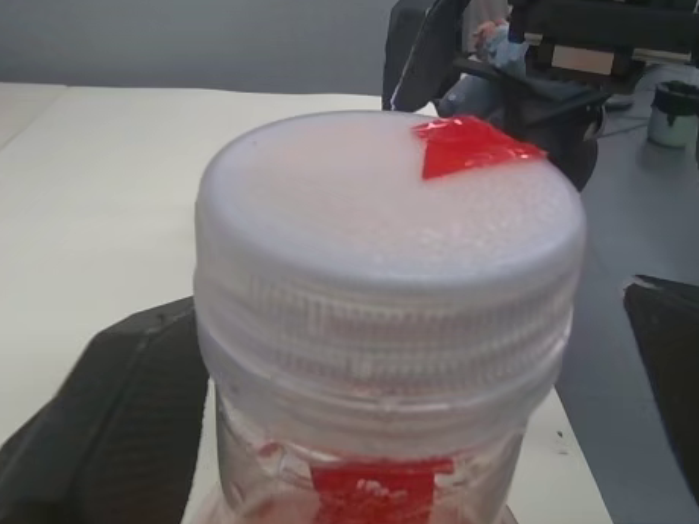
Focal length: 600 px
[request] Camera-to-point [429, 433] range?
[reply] about 6.2 cm
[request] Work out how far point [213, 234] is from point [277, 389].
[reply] about 1.8 cm
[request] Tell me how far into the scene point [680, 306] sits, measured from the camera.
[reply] about 8.1 cm
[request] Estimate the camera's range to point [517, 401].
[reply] about 6.3 cm
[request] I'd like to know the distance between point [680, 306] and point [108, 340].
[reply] about 7.5 cm
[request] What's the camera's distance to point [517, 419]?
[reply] about 6.5 cm
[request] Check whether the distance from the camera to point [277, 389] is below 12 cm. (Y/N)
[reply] Y
